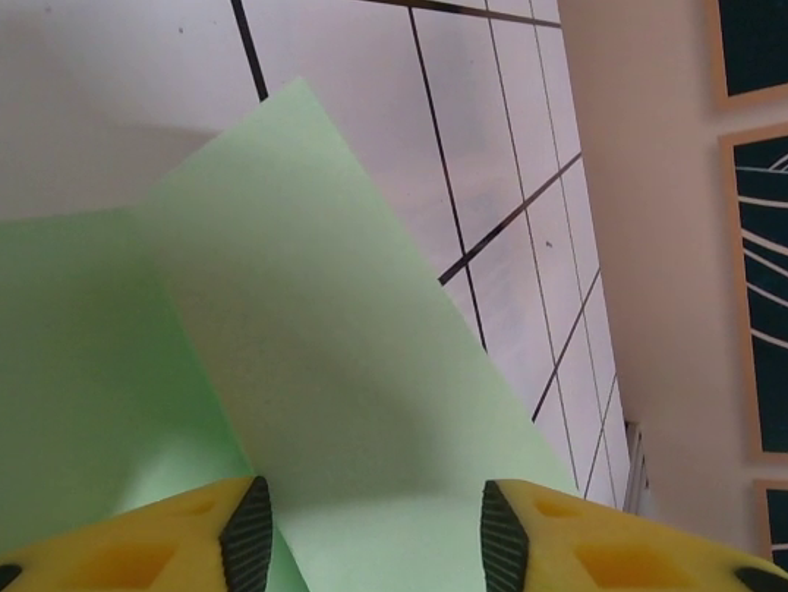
Robot, how far forward along the tool axis is the thin pale mint-green paper sheet @ [365, 400] from your fingertips, in cm? Format: JSON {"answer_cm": 0.8}
To aim at the thin pale mint-green paper sheet @ [365, 400], must I shift up or down in what my camera sees? Format: JSON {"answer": "up"}
How far should the hand move laterally to line up with the thin pale mint-green paper sheet @ [365, 400], in cm? Format: JSON Positive means right. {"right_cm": -0.2}
